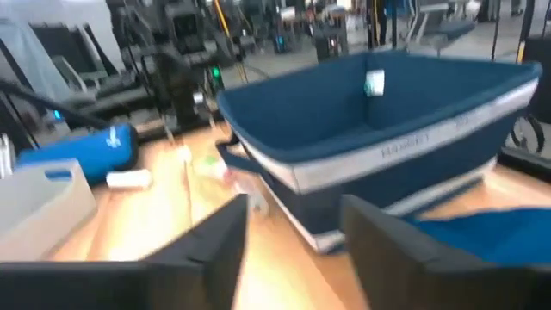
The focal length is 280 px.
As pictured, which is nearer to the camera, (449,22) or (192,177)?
(192,177)

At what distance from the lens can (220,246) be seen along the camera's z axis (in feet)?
0.213

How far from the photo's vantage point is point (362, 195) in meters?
0.250

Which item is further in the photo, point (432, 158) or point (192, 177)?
point (192, 177)

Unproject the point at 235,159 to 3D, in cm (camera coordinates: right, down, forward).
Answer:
(-4.3, 0.3, 31.2)

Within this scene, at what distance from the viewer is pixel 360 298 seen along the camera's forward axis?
23.8cm

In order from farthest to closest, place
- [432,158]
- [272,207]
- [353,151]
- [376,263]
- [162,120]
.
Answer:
[162,120] > [272,207] > [432,158] > [353,151] > [376,263]

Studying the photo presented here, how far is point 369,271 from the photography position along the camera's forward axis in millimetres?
84

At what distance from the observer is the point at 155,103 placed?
99.9 centimetres

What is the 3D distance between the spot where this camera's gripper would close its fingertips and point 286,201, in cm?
16.5

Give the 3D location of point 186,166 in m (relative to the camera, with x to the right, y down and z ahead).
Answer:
(-0.165, 0.017, 0.526)

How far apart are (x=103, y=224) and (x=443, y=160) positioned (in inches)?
17.69

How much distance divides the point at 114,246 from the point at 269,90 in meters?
0.311

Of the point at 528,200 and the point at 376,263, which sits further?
the point at 528,200

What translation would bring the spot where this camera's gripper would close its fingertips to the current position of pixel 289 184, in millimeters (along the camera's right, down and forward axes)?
(2, 3, 115)

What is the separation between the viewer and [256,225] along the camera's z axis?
1.133ft

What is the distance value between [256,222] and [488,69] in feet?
1.061

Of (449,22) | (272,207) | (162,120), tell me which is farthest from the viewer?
(449,22)

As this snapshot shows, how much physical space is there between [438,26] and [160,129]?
329.7cm

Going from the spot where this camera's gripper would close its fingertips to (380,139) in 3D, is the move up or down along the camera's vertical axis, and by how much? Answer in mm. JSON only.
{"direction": "up", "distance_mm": 33}

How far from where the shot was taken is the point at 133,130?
0.607 meters

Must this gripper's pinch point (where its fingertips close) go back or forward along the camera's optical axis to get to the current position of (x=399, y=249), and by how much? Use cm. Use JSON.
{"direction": "back", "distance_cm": 4.0}

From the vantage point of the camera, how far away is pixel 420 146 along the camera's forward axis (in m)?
0.242

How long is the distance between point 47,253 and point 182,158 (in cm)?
26.1

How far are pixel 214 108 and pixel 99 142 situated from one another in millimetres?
302

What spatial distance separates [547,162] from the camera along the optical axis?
1.076 ft

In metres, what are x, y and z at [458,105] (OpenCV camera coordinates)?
(0.159, -0.045, 0.238)
